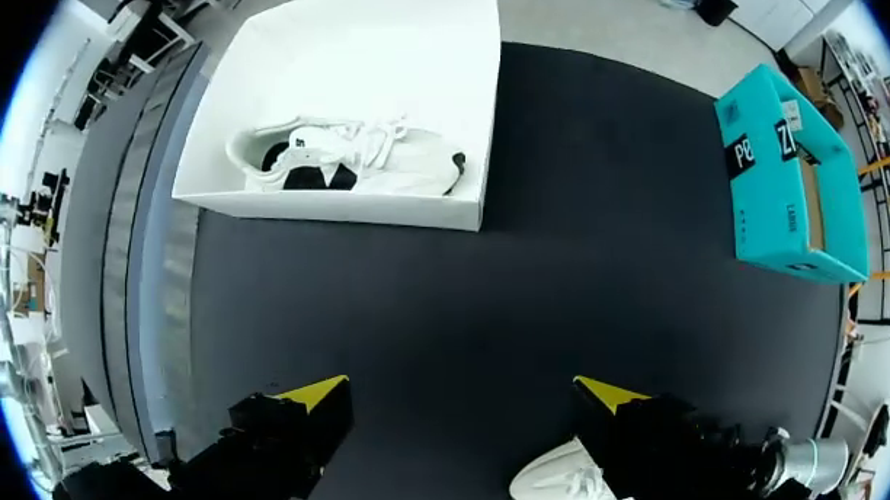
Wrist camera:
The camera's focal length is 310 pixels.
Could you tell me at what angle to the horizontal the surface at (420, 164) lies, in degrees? About 24°.
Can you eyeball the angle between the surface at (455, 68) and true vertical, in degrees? About 89°.
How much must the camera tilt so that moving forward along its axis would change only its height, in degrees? About 9°.
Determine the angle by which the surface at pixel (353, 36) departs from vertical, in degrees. About 1°.
